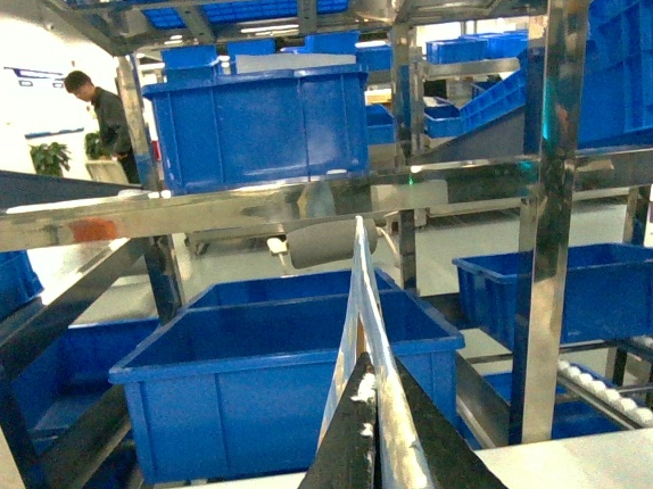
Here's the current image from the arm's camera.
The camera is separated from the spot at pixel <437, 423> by 74 mm.
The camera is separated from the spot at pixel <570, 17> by 412 mm.
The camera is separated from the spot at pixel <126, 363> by 618 mm.
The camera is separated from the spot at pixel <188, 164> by 730 mm.
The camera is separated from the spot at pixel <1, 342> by 626 mm.
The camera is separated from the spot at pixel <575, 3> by 409 mm.
